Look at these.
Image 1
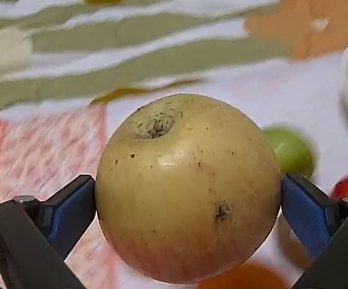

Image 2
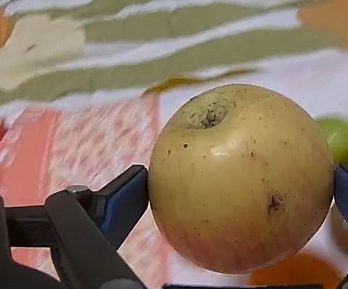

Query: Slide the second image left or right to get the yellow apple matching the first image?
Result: Left
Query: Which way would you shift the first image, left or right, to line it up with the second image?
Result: Right
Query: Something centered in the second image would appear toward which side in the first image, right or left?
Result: Left
